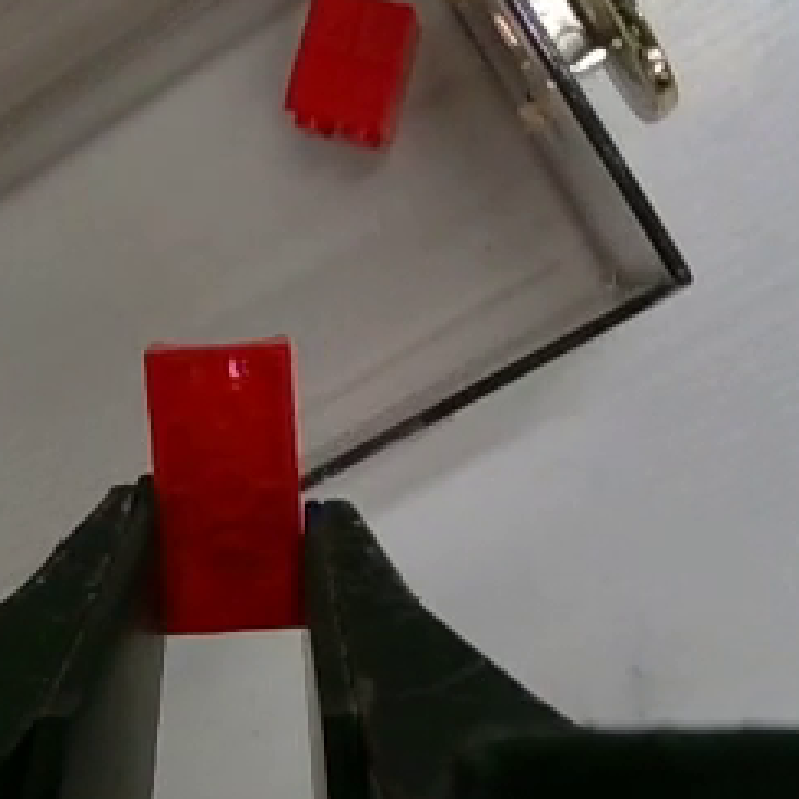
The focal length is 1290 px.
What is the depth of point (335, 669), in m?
0.096
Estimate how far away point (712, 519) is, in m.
0.205
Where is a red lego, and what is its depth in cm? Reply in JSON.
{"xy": [224, 443], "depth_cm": 14.0}
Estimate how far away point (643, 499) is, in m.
0.207
